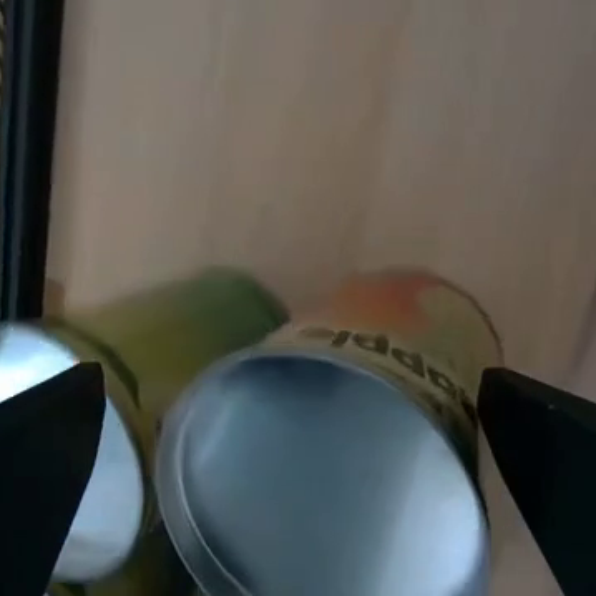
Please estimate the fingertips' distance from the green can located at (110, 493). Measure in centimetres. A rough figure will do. 5 cm.
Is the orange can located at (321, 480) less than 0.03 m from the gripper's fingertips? Yep.
